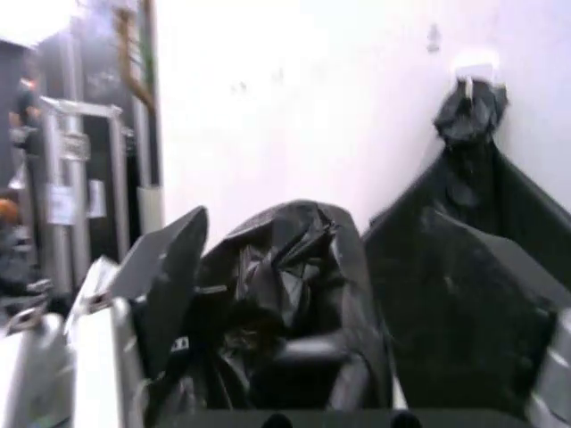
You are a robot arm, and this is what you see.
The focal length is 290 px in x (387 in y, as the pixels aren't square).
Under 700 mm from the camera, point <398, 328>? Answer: yes
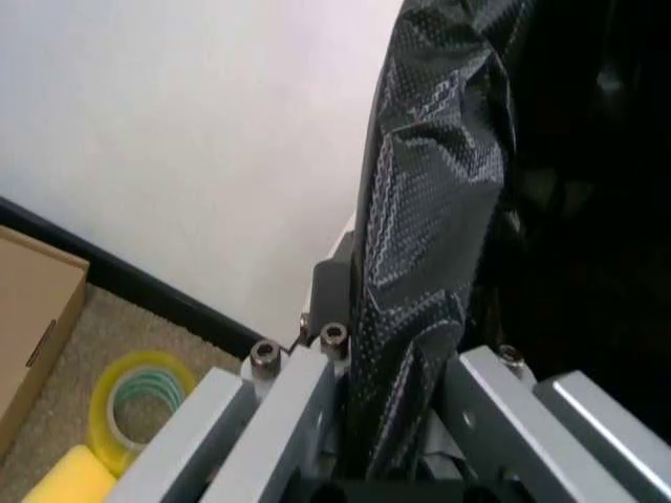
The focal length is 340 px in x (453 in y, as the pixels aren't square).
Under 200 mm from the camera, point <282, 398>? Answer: yes
